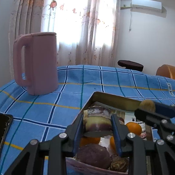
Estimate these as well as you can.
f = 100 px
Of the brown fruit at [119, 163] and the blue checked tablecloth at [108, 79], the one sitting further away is the blue checked tablecloth.
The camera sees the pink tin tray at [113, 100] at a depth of 26.8 cm.
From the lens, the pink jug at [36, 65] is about 28.7 cm away.
